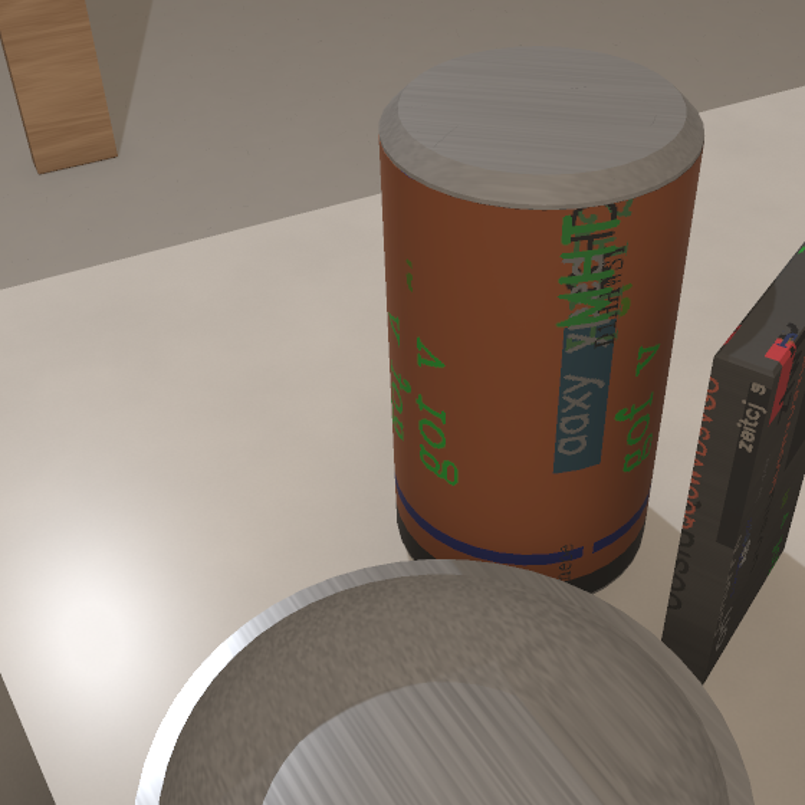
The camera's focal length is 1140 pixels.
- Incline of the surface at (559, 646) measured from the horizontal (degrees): 47°
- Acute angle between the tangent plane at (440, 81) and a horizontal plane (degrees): 0°
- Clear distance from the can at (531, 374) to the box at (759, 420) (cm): 1.8 cm
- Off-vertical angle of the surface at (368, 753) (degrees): 90°
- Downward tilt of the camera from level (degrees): 40°
